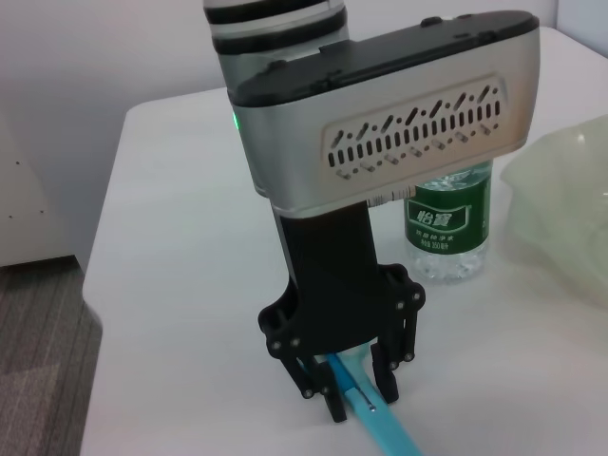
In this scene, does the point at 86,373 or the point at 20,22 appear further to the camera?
the point at 86,373

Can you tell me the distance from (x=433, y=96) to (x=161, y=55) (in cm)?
63.9

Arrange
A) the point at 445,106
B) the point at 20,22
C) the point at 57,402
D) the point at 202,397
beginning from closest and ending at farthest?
1. the point at 445,106
2. the point at 202,397
3. the point at 20,22
4. the point at 57,402

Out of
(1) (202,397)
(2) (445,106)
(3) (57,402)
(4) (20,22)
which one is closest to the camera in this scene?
(2) (445,106)

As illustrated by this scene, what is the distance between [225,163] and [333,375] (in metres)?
0.346

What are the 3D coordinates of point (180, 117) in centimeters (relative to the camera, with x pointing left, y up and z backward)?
(16.4, 14.1, -73.1)

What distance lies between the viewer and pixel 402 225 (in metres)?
0.484

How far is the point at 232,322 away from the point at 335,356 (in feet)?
0.287

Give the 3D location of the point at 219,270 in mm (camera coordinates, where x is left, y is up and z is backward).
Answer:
(74, -34, -468)

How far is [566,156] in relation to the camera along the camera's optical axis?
45.4 centimetres

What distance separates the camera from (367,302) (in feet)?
0.951

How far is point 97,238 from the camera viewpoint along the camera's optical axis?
0.530m

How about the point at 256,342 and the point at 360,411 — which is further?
the point at 256,342

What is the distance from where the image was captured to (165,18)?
0.752 metres

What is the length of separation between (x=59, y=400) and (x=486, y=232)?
4.398ft

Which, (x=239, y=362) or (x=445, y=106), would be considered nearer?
(x=445, y=106)

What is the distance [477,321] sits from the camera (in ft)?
1.263

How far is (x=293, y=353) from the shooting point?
0.971 ft

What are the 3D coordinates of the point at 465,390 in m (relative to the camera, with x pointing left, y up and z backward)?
(-0.092, -0.096, -0.343)

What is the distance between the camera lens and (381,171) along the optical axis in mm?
227

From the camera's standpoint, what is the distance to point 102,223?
550 millimetres

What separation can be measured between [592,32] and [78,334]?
1437 millimetres

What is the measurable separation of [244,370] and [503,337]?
0.169m
